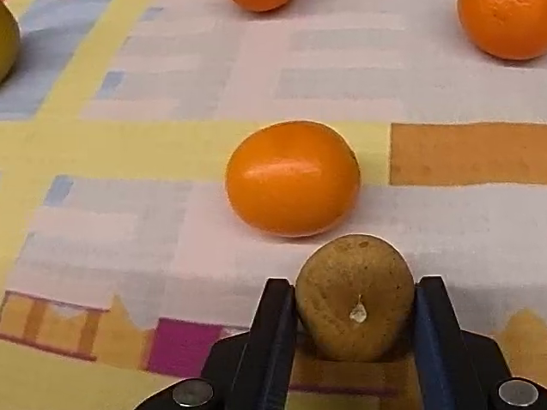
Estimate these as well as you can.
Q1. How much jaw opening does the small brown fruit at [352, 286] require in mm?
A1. 24 mm

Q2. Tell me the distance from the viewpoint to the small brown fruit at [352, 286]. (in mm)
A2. 102 mm

